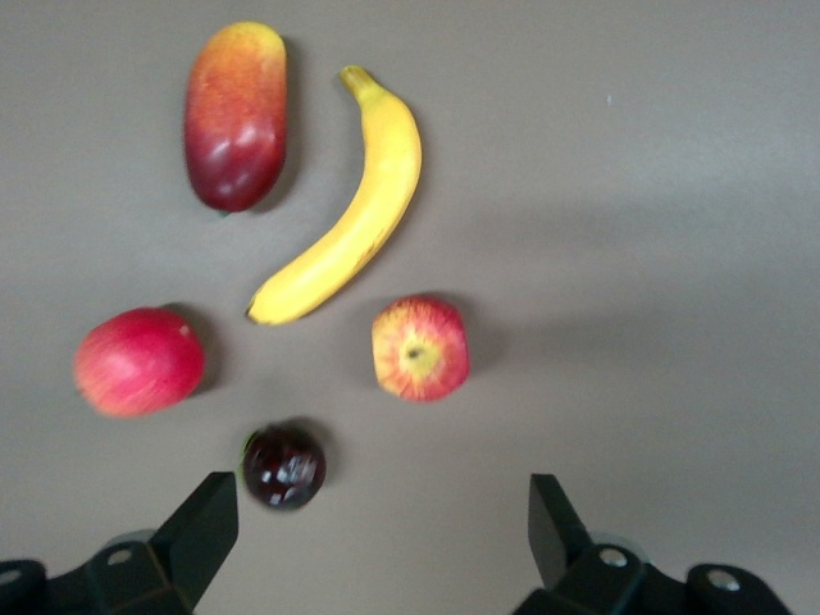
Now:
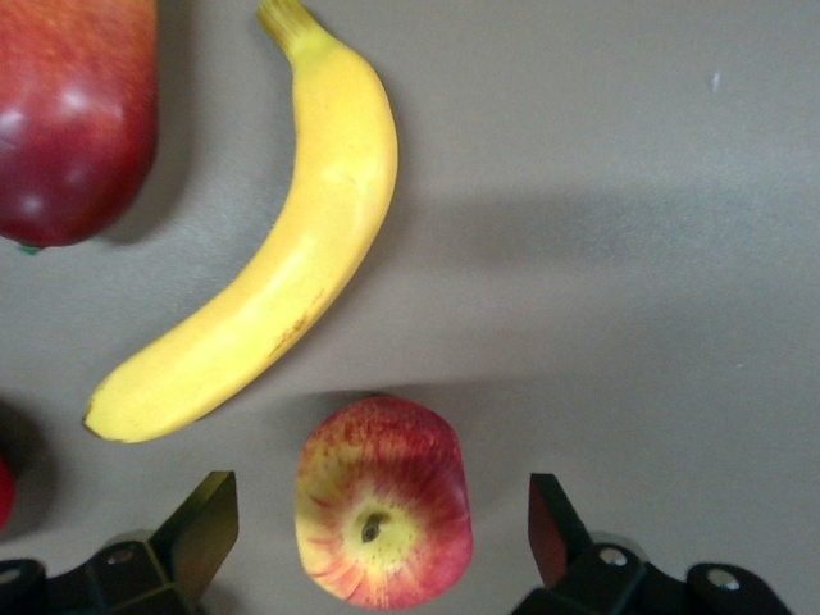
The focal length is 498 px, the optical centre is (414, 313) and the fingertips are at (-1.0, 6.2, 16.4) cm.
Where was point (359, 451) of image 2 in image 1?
[406, 311]
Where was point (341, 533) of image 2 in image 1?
[398, 354]
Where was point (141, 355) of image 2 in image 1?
[282, 270]
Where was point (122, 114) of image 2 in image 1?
[274, 139]
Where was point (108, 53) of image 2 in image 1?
[269, 107]
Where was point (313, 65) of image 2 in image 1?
[373, 106]
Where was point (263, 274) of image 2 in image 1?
[350, 221]
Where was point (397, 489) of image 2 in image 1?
[427, 330]
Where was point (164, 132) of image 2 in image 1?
[287, 147]
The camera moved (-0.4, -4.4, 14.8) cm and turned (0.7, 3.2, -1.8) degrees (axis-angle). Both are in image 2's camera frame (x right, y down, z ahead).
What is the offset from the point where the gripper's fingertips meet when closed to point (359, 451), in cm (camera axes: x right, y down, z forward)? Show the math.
In image 1: (406, 311)
Lens distortion: small
Without the rotation = (406, 311) rotated by (-0.7, -3.2, 1.8) degrees = (378, 316)
Parallax in y = 316 - 451 = -135 px
Pixels from centre = 316 - 313 = 3 px
Depth = (focal length * move down - pixels from centre * move ahead) / parallax = (498 * (-4.4) - 3 * 14.8) / (-135) = (-2191.2 - 44.4) / (-135) = -2235.6 / (-135) = 16.6 cm
Right of the camera = (x - centre x) * depth / focal length = (359 - 414) * 16.6 / 498 = -1.8 cm
Down from the camera = (y - centre y) * depth / focal length = (451 - 313) * 16.6 / 498 = 4.6 cm
From the fingertips = (right, down, depth) - fingertips = (-1.8, 4.6, 16.6) - (-1.0, 6.2, 16.4) = (-0.8, -1.6, 0.2) cm
Between the fingers? maybe
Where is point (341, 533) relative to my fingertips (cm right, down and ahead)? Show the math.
In image 1: (398, 354)
Lens distortion: small
Without the rotation = (398, 354) rotated by (-0.7, -3.2, 1.8) degrees = (369, 359)
Parallax in y = 359 - 533 = -174 px
Pixels from centre = 359 - 313 = 46 px
Depth = (focal length * move down - pixels from centre * move ahead) / parallax = (498 * (-4.4) - 46 * 14.8) / (-174) = (-2191.2 - 680.8) / (-174) = -2872 / (-174) = 16.5 cm
Right of the camera = (x - centre x) * depth / focal length = (341 - 414) * 16.5 / 498 = -2.4 cm
Down from the camera = (y - centre y) * depth / focal length = (533 - 313) * 16.5 / 498 = 7.3 cm
From the fingertips = (right, down, depth) - fingertips = (-2.4, 7.3, 16.5) - (-1.0, 6.2, 16.4) = (-1.4, 1.1, 0.1) cm
Between the fingers? maybe
